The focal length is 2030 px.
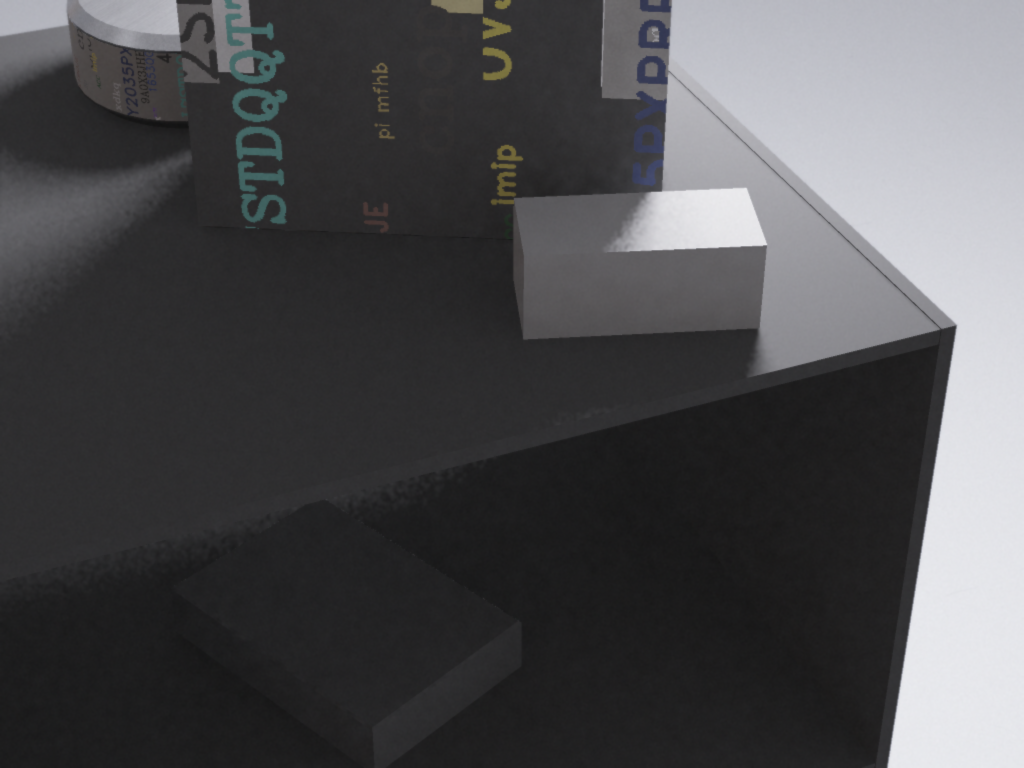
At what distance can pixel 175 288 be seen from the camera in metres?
0.609

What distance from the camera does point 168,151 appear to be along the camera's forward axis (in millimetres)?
678

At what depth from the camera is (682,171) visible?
668mm

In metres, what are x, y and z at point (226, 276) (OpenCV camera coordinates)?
(-0.087, -0.033, 0.615)

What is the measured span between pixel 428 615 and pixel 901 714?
0.581 meters

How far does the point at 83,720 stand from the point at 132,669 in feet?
0.095

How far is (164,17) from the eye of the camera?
0.681m

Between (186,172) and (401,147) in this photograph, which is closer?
(401,147)

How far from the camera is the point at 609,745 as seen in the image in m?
0.704

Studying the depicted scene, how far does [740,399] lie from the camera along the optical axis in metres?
0.732

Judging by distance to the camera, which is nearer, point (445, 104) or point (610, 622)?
point (445, 104)

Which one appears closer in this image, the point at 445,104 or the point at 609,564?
the point at 445,104

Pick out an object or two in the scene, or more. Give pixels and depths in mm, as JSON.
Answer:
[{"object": "block", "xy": [638, 263], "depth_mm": 576}]

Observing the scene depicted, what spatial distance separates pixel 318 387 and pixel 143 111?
0.165 metres

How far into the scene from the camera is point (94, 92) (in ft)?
2.275

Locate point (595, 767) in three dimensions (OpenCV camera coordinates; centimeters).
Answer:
(2.9, 13.1, 69.5)

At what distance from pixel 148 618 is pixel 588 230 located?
0.269m

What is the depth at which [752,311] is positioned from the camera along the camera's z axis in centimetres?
58.9
